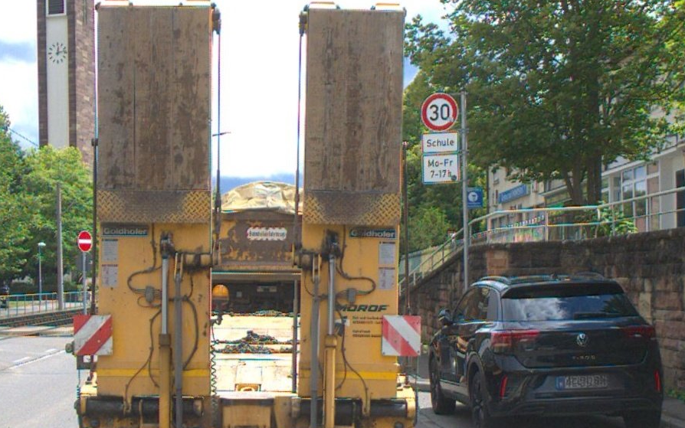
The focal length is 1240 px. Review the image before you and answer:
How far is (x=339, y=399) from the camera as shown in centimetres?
889

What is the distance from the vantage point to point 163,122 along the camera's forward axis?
29.0 ft

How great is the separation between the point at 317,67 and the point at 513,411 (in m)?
4.30

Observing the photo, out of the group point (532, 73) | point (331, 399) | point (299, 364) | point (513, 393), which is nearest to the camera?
point (331, 399)

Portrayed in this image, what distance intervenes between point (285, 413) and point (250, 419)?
0.26 metres

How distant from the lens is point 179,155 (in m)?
8.82

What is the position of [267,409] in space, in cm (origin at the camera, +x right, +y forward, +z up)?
(-56, 915, -139)

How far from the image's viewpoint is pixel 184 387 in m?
8.76

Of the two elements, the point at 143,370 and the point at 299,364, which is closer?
the point at 143,370

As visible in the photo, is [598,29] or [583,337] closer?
[583,337]

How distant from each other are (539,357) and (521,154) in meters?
11.7

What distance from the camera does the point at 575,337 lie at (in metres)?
11.7

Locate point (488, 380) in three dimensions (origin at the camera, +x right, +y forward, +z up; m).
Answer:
(1.38, 11.81, -1.51)

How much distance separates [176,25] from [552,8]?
13.0 metres

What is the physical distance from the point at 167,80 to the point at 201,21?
47 centimetres

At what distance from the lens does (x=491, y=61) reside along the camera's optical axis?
2187cm

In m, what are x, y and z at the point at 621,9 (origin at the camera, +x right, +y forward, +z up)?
(5.20, 23.72, 3.65)

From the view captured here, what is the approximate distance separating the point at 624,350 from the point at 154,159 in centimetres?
523

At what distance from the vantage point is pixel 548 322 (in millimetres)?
11770

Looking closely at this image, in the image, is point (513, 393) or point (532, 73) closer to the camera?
point (513, 393)

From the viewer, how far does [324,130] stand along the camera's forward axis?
29.5ft

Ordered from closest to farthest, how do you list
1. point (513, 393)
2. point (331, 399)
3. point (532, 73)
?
point (331, 399)
point (513, 393)
point (532, 73)

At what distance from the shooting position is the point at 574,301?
39.0 ft
